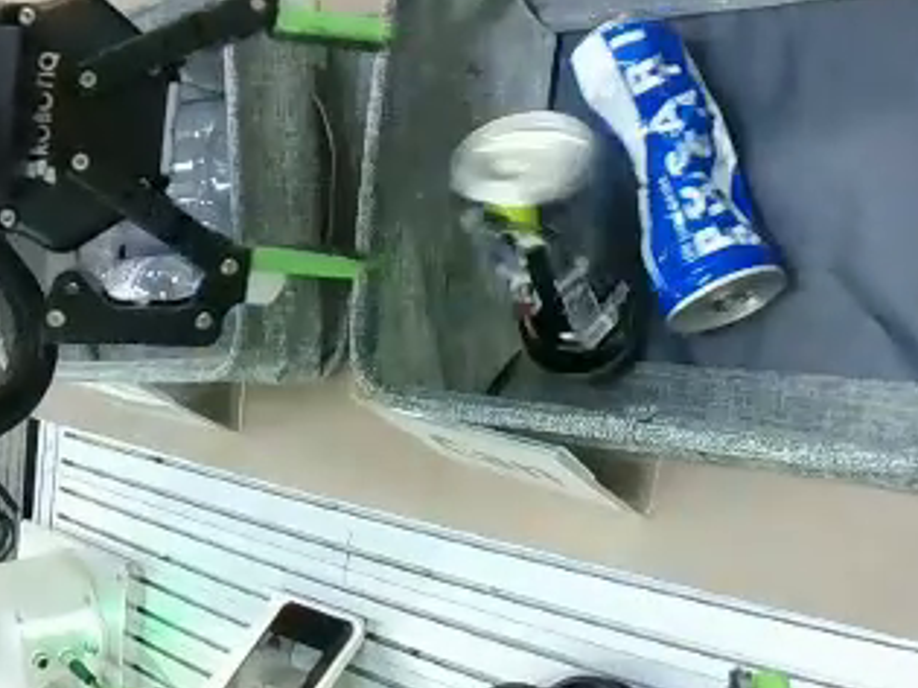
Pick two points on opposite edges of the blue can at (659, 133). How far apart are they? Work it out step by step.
Real size ~ 13.7 cm
Edge pixels: (614, 20), (735, 320)
Size in pixels = sqrt((735 - 614)**2 + (320 - 20)**2) = 323 px
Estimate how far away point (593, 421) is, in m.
0.393
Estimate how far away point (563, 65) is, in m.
0.500
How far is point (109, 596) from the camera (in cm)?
100.9
